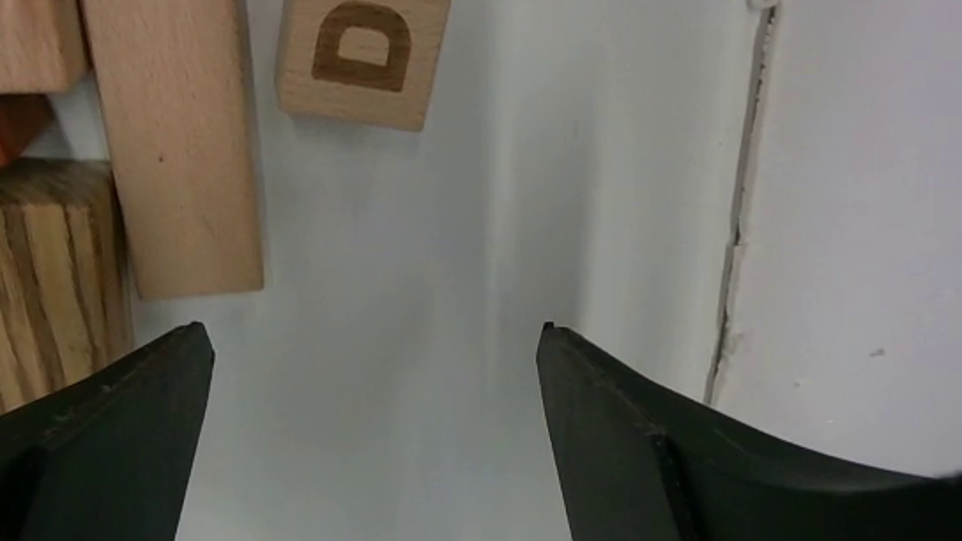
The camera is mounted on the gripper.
* **forward fingertip travel left to the tan cube seen at (x=363, y=23):** 3.6 cm.
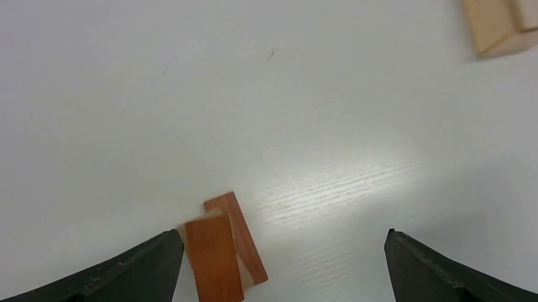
* **forward fingertip travel left to the smooth reddish-brown rectangular wood block seen at (x=209, y=239):** 5.3 cm.
